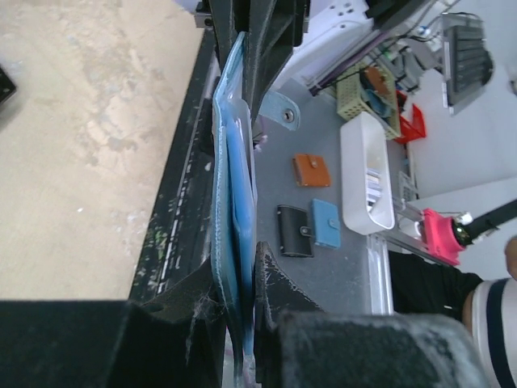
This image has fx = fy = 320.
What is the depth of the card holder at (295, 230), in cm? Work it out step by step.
Physical size ≈ 10.4 cm
Edge pixels: (293, 207), (296, 256)
Size in pixels = sqrt((296 - 293)^2 + (256 - 207)^2) = 49 px
Depth = focal length * physical size / size in pixels = 320 * 10.4 / 49 = 67.9 cm
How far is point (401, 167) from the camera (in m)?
2.890
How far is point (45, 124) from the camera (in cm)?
44.9
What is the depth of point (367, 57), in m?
1.049
